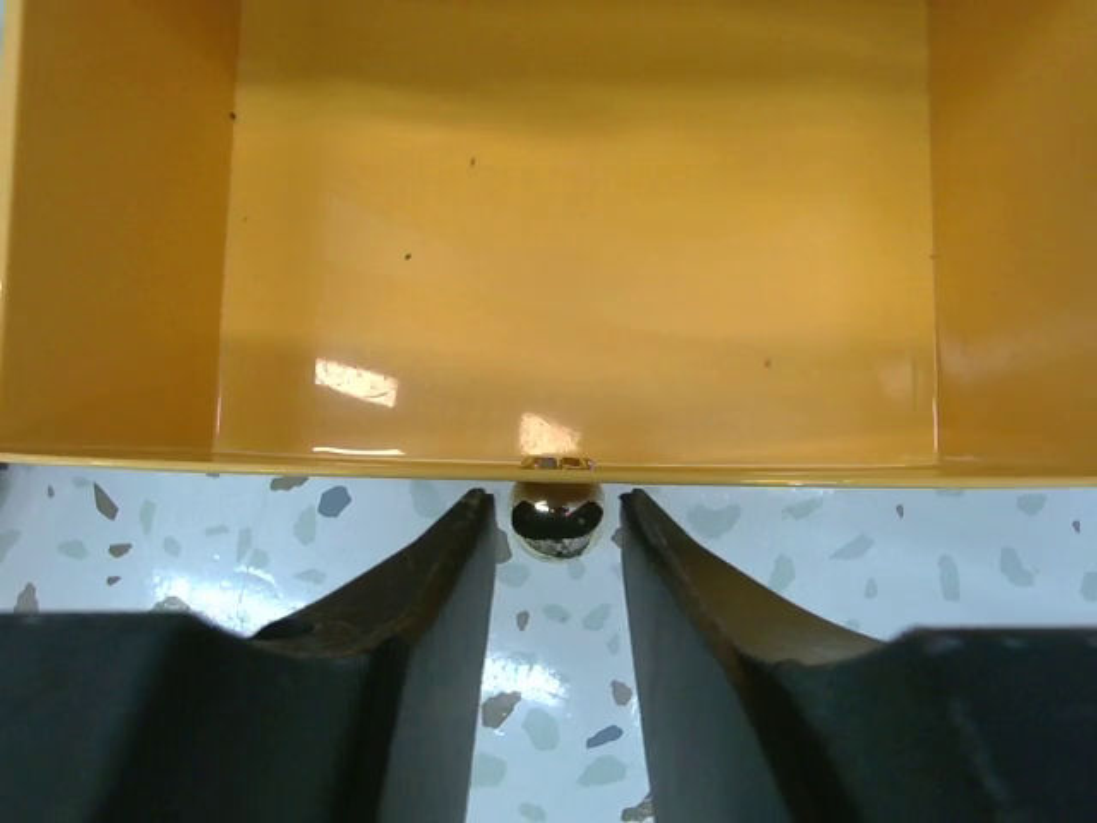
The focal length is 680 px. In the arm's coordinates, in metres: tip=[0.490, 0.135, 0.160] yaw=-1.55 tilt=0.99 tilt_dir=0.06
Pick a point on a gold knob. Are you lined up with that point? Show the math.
Gold knob: pixel (557, 516)
Going straight down, the gripper lands at: (555, 503)
Offset right in the picture ≈ 0.001 m
Offset up in the picture ≈ -0.003 m
Picture right, in the arm's axes = (cos(yaw), sin(yaw)) = (cos(-1.55), sin(-1.55)) = (0.021, -1.000)
Picture up, in the arm's axes = (-sin(yaw), cos(yaw)) = (1.000, 0.021)
Move = offset right × picture right + offset up × picture up = 0.001 × (0.021, -1.000) + (-0.003) × (1.000, 0.021) = (-0.003, -0.001) m
Goal = tip + move = (0.490, 0.135) + (-0.003, -0.001) = (0.487, 0.134) m
Length of the move = √((-0.003)² + (-0.001)²) = 0.003 m
Lined up (within 0.02 m)? 0.003 < 0.02, so yes
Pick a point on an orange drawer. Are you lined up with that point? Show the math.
Orange drawer: pixel (583, 258)
Going straight down, the gripper lands at: (555, 503)
Offset right in the picture ≈ 0.006 m
Offset up in the picture ≈ 0.076 m
Picture right, in the arm's axes = (cos(yaw), sin(yaw)) = (cos(-1.55), sin(-1.55)) = (0.021, -1.000)
Picture up, in the arm's axes = (-sin(yaw), cos(yaw)) = (1.000, 0.021)
Move = offset right × picture right + offset up × picture up = 0.006 × (0.021, -1.000) + 0.076 × (1.000, 0.021) = (0.076, -0.004) m
Goal = tip + move = (0.490, 0.135) + (0.076, -0.004) = (0.566, 0.131) m
Length of the move = √(0.076² + (-0.004)²) = 0.076 m
Lined up (within 0.02 m)? 0.076 ≥ 0.02, so no
